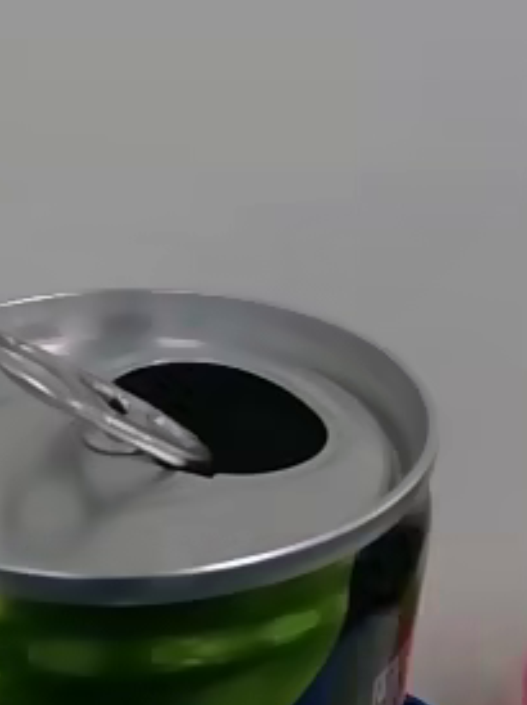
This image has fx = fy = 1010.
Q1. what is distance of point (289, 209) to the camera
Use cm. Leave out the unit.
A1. 34.3

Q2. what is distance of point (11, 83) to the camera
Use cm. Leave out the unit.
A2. 27.6

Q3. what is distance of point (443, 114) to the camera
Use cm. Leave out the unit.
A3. 37.2

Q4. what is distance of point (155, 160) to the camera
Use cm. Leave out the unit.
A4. 30.8

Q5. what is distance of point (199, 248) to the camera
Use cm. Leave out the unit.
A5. 32.6

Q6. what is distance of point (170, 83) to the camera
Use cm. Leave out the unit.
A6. 30.5

